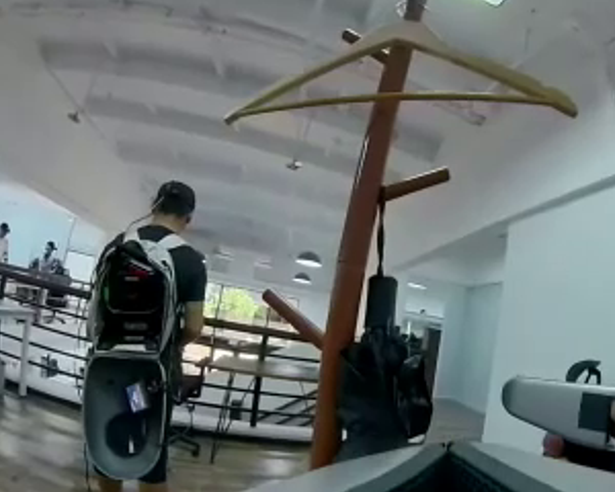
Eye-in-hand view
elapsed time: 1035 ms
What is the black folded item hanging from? It is hanging from a peg on the wooden coat stand.
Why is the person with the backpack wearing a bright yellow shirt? The person's shirt is not yellow; it is dark.
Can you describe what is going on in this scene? A person in a dark cap and dark shirt stands with their back to the camera in a bright indoor space with a white ceiling, wearing a backpack that hangs open. In front is a wooden coat stand with a hanger at the top and a black item hanging from a peg. Behind them are a railing, tables and a few other people in the distance.
How far does the camera sit from the surface at (550, 48)? Give it in m. Round it. 1.7 meters.
Which is farther from the spot the photo was taken from, the surface at (445, 140) or the stand near (363, 230)? The surface at (445, 140).
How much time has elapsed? 1035 ms
